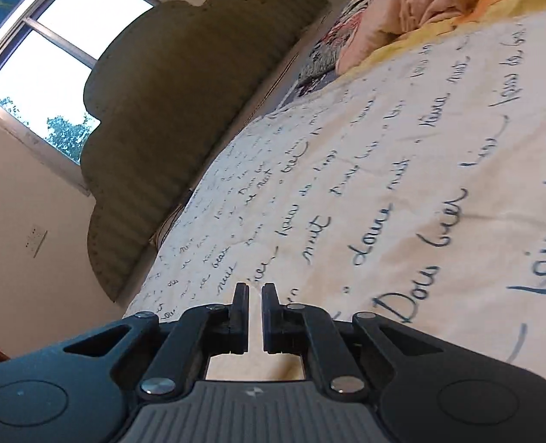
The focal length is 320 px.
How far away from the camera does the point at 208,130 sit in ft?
5.168

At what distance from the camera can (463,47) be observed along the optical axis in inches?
9.51

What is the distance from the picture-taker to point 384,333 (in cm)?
7.7

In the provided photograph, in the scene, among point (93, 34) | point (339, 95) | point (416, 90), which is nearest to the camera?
point (416, 90)

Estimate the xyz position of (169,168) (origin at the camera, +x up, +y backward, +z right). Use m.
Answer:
(0.265, -1.525, -0.511)

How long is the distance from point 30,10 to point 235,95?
4.569 feet

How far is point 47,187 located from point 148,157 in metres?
0.577

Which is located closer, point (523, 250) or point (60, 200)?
point (523, 250)

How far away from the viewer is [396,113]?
28.0 centimetres

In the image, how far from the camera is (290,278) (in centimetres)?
26.7

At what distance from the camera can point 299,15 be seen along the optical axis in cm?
171.6

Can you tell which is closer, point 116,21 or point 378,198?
point 378,198

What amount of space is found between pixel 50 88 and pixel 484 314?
1951 millimetres

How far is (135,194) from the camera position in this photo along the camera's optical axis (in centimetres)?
147.6

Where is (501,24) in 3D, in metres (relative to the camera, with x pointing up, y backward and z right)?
(0.191, -0.210, 0.228)

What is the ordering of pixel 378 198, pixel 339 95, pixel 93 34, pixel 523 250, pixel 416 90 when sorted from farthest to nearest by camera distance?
pixel 93 34 → pixel 339 95 → pixel 416 90 → pixel 378 198 → pixel 523 250

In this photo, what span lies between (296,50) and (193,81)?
1.822 feet

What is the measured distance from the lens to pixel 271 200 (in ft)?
1.322

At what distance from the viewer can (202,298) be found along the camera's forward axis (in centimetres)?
40.0

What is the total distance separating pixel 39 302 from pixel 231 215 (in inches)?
60.54

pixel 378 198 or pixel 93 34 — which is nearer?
pixel 378 198

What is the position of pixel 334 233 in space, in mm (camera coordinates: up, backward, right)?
(-10, -256, 49)

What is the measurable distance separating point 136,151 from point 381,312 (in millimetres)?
1526
